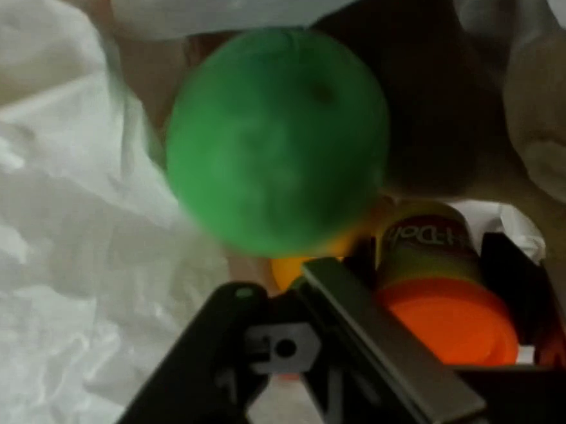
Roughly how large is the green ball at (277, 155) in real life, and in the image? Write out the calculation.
Actual span ≈ 7.6 cm
Edge pixels: (277, 29), (277, 256)
Apparent span = 256 − 29 = 227 px
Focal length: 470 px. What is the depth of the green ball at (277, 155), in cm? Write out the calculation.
Depth = focal length × actual span ÷ apparent span = 470 × 7.6 ÷ 227 = 15.7 cm
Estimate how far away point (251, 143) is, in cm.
14.6
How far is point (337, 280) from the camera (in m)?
0.117
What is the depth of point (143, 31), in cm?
17.5
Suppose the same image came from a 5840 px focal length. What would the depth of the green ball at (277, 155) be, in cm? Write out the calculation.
Depth = focal length × actual span ÷ apparent span = 5840 × 7.6 ÷ 227 = 195.5 cm
